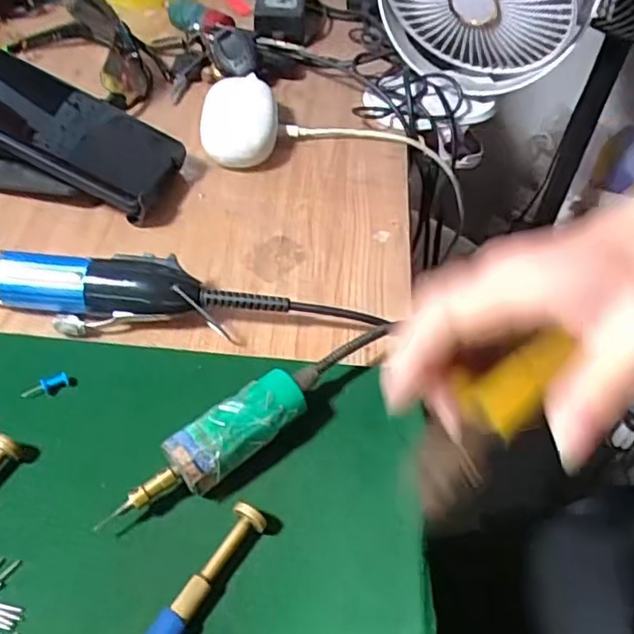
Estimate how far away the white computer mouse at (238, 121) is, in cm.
46.7
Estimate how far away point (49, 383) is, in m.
0.309
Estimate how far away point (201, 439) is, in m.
0.267
